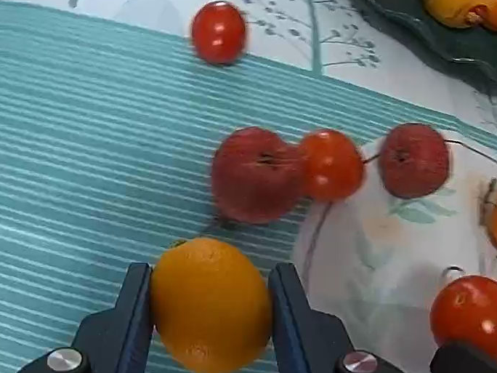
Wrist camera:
> In image pixel coordinates, with x growing rightward, does the orange-yellow fruit seen at [208, 294] have a smaller x value than the red tomato seen at [334, 169]?
yes
> If I poke the left side of the orange-yellow fruit seen at [208, 294], as seen in the image, does it move closer to the red tomato seen at [334, 169]?
yes
> If the photo were flipped upside down, which of the orange-yellow fruit seen at [208, 294] or the red tomato seen at [334, 169] would end up nearer the top edge?
the orange-yellow fruit
> If the camera's far clipping plane were pulled steadily inward, which of the red tomato seen at [334, 169] or the orange-yellow fruit seen at [208, 294] would get clipped first?
the red tomato
> If y grows downward from the top of the photo, does the red tomato seen at [334, 169] have a bigger y than the orange-yellow fruit seen at [208, 294]?
no
> A list sorted from nearest to farthest from the camera puts the red tomato seen at [334, 169] before the orange-yellow fruit seen at [208, 294]. Is that order wrong or correct?
wrong
